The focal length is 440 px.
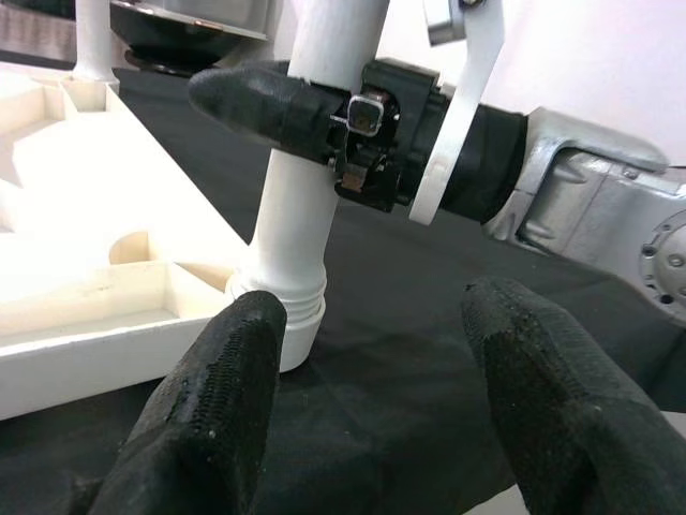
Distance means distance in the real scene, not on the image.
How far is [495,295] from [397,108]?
9.8 cm

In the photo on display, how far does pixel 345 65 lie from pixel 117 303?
0.163 metres

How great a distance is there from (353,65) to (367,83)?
1.2 centimetres

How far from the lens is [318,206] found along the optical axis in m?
0.197

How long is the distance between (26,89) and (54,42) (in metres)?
0.674

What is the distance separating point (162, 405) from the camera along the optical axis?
0.206 ft

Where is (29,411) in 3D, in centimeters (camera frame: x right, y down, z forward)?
(-13.1, 6.5, 17.5)

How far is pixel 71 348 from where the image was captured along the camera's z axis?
0.169 metres

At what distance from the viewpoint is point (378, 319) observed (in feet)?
1.012

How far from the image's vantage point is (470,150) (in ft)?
0.522

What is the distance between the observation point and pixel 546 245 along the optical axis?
0.170m

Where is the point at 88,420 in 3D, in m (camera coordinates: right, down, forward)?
(-0.110, 0.070, 0.180)

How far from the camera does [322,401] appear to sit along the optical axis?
0.229 m

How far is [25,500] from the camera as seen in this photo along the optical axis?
0.500 feet

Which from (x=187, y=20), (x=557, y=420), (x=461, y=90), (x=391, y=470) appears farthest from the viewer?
(x=187, y=20)

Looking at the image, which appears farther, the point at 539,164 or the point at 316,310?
the point at 316,310

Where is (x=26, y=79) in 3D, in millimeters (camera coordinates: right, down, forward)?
(-328, -175, 435)

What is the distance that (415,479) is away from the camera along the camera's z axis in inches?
8.73

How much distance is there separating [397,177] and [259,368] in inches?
4.31

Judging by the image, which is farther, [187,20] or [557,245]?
[187,20]

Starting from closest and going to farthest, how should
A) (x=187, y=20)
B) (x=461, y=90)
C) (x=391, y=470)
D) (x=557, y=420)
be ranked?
(x=557, y=420) < (x=461, y=90) < (x=391, y=470) < (x=187, y=20)

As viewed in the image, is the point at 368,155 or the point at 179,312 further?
the point at 179,312

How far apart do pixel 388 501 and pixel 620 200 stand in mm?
174
